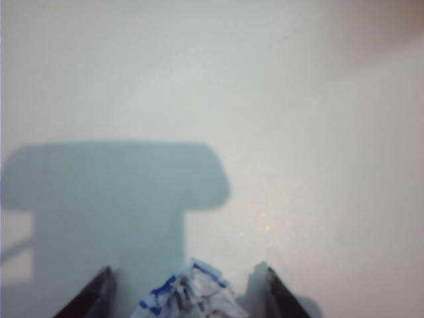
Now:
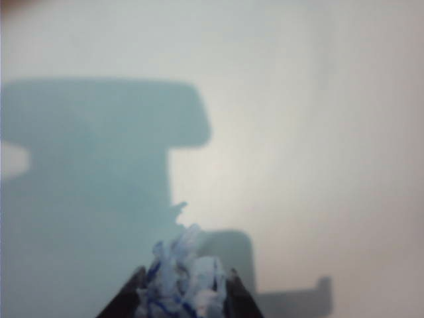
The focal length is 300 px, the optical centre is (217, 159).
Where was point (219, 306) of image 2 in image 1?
moved
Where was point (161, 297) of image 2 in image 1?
moved
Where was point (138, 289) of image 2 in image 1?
on the gripper
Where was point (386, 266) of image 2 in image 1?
out of view
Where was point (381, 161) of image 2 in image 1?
out of view
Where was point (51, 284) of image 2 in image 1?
out of view
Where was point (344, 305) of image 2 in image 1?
out of view
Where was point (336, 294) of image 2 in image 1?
out of view
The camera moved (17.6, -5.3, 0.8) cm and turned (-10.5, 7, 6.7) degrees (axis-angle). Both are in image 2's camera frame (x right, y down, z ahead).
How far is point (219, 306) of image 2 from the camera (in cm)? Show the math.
Match in image 1: it moved, so can't triangulate
Depth ≈ 8.8 cm
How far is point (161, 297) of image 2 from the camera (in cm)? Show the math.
Match in image 1: it moved, so can't triangulate
Depth ≈ 8.8 cm
